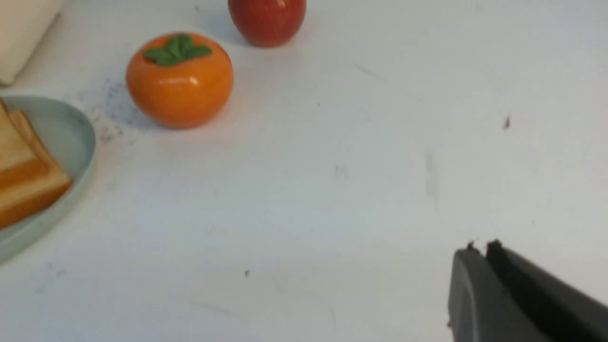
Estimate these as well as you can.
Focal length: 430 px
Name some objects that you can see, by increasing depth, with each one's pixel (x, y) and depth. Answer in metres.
bread slice: [18, 202], 0.266 m
bread slice: [19, 163], 0.270 m
orange persimmon: [181, 80], 0.317 m
light blue plate: [67, 134], 0.338 m

